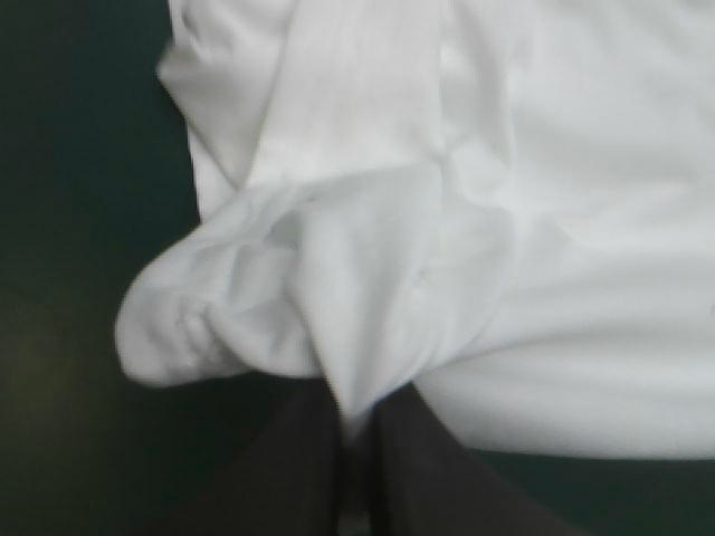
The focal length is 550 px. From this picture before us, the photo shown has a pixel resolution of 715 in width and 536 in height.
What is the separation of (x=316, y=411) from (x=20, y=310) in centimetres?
16.5

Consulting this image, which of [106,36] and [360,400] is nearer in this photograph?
[360,400]

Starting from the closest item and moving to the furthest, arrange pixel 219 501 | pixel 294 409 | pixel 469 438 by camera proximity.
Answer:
pixel 219 501 < pixel 294 409 < pixel 469 438

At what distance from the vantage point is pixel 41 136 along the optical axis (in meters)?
0.206

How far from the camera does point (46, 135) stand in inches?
8.12

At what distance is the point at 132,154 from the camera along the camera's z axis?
20.9cm

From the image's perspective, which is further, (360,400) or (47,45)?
(47,45)

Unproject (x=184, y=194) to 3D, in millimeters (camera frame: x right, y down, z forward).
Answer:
(-64, -17, 211)

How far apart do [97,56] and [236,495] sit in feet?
0.627

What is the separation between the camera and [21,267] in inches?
8.08

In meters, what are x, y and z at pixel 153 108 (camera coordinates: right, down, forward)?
(-0.075, -0.050, 0.210)

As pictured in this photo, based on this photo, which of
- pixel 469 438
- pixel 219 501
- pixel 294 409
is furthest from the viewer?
pixel 469 438

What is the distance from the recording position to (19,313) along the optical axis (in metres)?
0.205

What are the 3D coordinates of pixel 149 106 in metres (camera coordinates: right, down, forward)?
(-0.077, -0.051, 0.210)

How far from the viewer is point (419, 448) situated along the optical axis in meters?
0.078

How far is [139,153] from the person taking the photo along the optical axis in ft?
0.688

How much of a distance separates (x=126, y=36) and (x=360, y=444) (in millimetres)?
179

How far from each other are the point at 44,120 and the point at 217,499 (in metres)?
0.187

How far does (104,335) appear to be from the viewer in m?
0.207

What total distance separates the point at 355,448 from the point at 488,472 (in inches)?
1.34

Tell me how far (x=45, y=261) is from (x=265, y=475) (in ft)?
0.560

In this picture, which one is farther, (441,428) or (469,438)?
(469,438)

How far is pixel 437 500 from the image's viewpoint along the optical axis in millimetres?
65
